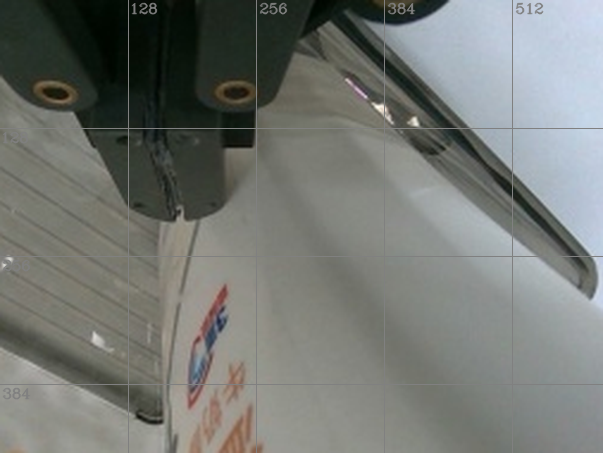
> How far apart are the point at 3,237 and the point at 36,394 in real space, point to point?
The point at 3,237 and the point at 36,394 are 5.9 centimetres apart.
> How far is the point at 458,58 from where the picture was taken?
Seen from the camera, the point at 458,58 lies at a depth of 17.0 centimetres.
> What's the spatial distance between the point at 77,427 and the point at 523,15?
The real-world distance between the point at 77,427 and the point at 523,15 is approximately 20.3 centimetres.
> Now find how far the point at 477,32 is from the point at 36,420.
From the point at 36,420 to the point at 477,32 it is 19.1 centimetres.
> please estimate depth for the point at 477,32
The range from the camera to the point at 477,32 is 16.7 centimetres.
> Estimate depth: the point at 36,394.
Looking through the camera, the point at 36,394 is about 17.4 centimetres away.
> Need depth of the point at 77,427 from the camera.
The point at 77,427 sits 17.9 centimetres from the camera.
